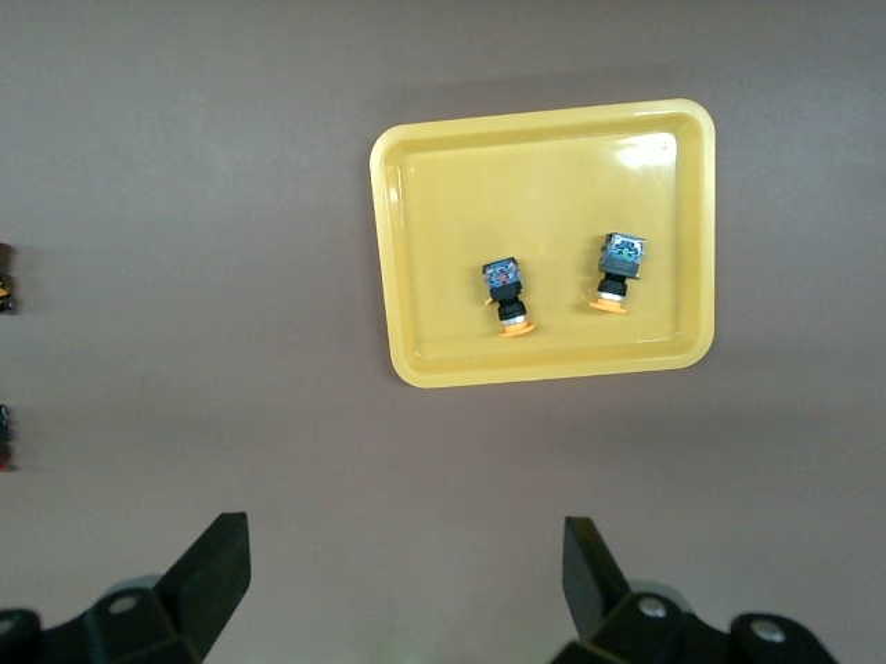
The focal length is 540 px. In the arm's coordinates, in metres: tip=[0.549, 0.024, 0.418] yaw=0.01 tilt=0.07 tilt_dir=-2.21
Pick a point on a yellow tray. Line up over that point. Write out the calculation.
Yellow tray: pixel (472, 192)
Going straight down, the gripper lands at: (447, 324)
Gap right in the image ≈ 0.027 m
Gap up in the image ≈ 0.137 m
Image right, in the arm's axes = (cos(yaw), sin(yaw)) = (cos(0.01), sin(0.01)) = (1.000, 0.010)
Image up, in the arm's axes = (-sin(yaw), cos(yaw)) = (-0.010, 1.000)
Move = gap right × image right + gap up × image up = 0.027 × (1.000, 0.010) + 0.137 × (-0.010, 1.000) = (0.026, 0.137) m
New position = tip + move = (0.549, 0.024) + (0.026, 0.137) = (0.575, 0.161) m
Distance to move = √(0.026² + 0.137²) = 0.139 m
Lined up before moving (within 0.02 m)? 0.139 ≥ 0.02, so no
